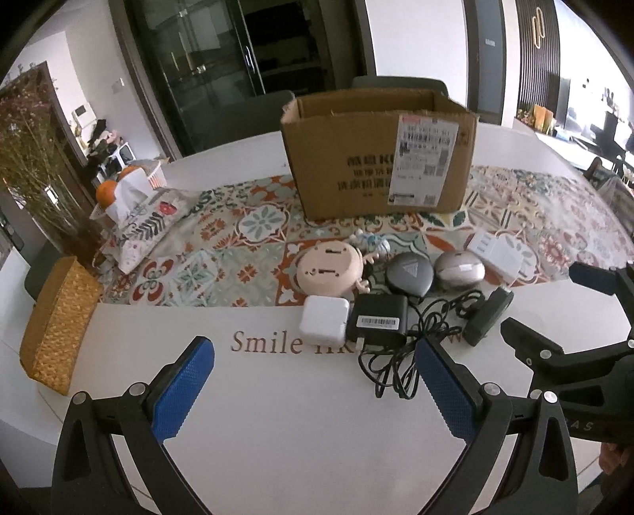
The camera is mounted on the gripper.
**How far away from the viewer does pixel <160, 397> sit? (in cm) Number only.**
6.2

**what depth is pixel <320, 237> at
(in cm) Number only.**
33.0

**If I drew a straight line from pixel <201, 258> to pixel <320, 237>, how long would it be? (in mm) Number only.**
187

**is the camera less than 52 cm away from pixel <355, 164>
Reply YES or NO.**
YES.

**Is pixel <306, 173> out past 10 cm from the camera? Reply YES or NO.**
YES.

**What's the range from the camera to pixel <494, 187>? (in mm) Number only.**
342

